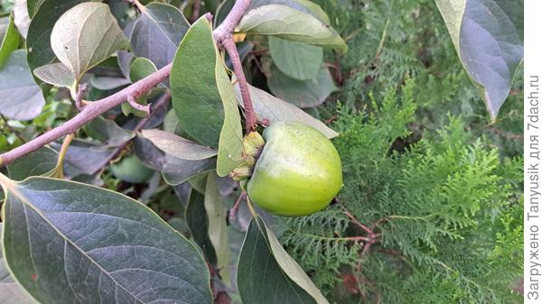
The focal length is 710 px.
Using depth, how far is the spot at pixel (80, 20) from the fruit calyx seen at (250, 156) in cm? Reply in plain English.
They're about 14.4 cm apart.
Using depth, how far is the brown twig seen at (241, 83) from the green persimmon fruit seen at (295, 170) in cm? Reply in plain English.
They're about 5.9 cm apart.
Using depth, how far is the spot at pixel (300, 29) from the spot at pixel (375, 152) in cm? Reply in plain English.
They're about 12.8 cm apart.
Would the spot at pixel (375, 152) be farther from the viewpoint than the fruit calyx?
yes
